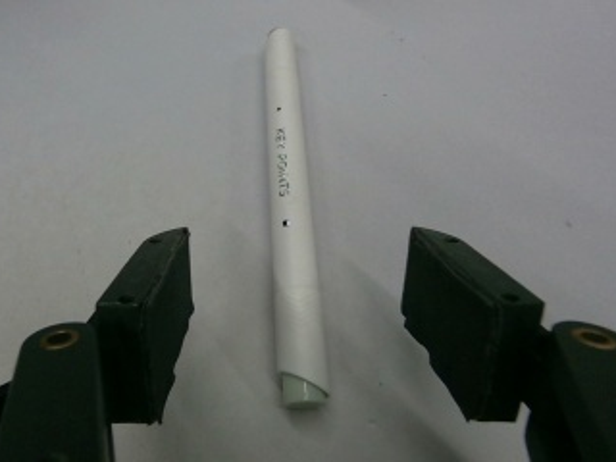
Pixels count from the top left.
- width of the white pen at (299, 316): 11 mm
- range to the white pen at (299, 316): 106 mm
